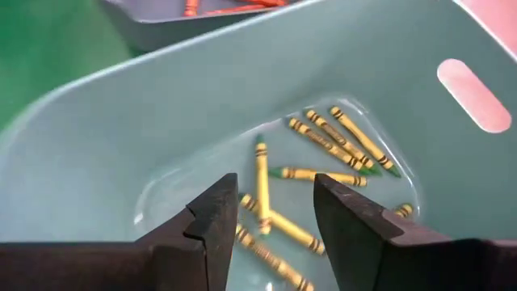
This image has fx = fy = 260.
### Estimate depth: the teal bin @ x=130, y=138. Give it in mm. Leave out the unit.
162

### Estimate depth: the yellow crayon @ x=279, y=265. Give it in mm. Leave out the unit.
204

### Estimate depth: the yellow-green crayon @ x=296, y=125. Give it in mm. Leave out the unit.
249

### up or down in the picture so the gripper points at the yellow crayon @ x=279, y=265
down

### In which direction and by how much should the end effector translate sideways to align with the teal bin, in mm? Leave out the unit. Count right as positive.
-89

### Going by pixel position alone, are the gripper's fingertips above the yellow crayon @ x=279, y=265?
yes

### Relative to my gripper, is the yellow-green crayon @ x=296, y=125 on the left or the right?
right

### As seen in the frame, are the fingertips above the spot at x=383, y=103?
no

